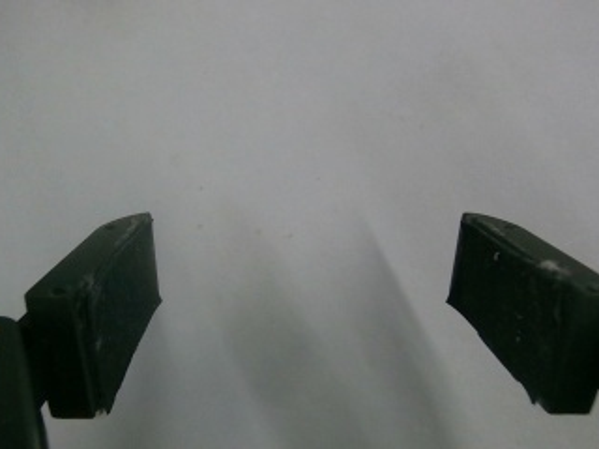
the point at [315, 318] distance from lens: 12.4 centimeters.
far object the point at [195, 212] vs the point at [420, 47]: The point at [420, 47].
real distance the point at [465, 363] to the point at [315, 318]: 4.7 centimeters.
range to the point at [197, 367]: 11.7 centimeters.
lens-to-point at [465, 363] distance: 12.3 centimeters.
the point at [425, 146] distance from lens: 14.7 centimeters.
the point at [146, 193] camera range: 13.4 centimeters.
